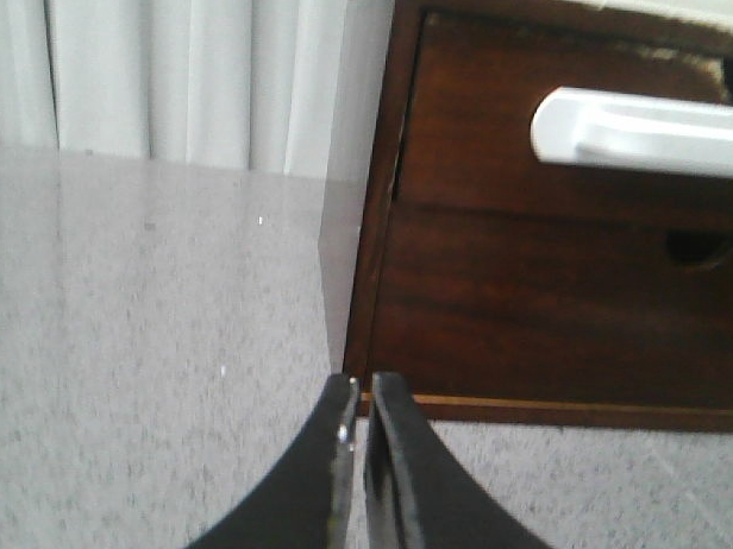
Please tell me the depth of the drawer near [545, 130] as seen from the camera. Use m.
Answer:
0.252 metres
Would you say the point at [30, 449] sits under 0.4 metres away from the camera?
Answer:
Yep
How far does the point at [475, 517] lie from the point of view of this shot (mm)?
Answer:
65 millimetres
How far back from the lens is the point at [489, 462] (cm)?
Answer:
29.4 centimetres
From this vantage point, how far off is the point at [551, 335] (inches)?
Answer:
12.1 inches
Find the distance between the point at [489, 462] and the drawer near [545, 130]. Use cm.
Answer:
16.2 centimetres
